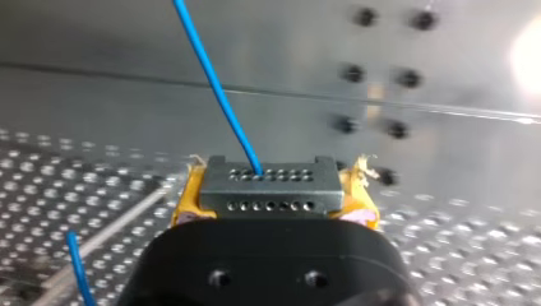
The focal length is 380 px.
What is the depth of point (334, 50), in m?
0.220
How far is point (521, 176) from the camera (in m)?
0.218
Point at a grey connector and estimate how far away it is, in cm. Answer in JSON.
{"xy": [271, 198], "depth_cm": 11.1}
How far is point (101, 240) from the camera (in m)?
0.220
